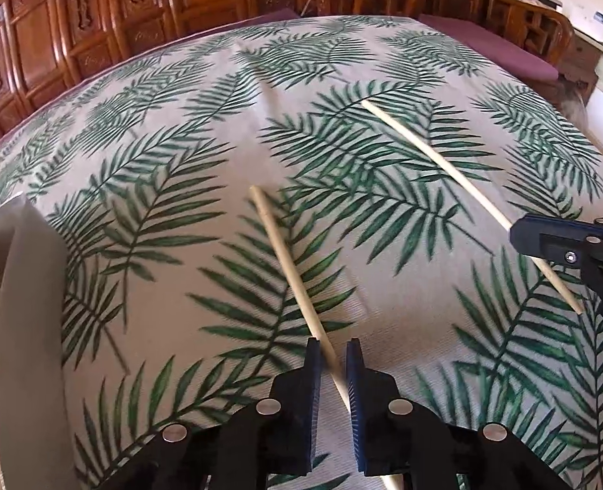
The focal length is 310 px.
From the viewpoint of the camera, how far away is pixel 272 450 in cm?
6.6

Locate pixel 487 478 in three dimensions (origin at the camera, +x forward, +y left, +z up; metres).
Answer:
(0.044, -0.041, -0.052)

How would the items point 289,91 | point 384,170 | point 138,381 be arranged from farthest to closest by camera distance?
point 289,91, point 384,170, point 138,381

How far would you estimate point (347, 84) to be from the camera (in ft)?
0.87

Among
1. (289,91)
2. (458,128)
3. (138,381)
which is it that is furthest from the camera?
(289,91)

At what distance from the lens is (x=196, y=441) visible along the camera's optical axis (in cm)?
6.6

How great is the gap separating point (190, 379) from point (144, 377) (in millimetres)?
26

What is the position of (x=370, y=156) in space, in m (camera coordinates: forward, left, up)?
(0.199, -0.046, 0.061)

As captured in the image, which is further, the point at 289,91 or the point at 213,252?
the point at 289,91

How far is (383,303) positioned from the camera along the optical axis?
138 mm

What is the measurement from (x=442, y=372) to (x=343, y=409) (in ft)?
0.15

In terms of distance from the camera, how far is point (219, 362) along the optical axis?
127 mm

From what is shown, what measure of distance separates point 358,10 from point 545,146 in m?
0.55

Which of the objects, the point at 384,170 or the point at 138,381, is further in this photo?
the point at 384,170

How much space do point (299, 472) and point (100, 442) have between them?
0.381ft

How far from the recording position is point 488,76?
0.981 ft

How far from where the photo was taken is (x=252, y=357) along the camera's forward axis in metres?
0.13

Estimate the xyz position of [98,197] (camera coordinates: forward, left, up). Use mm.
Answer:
(199, 160, 40)

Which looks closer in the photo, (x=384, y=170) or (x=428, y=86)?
(x=384, y=170)

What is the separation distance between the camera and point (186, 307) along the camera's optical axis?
0.14m

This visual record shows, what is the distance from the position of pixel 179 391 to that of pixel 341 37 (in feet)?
1.48

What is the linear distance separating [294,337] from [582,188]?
270 millimetres

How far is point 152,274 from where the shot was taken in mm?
156
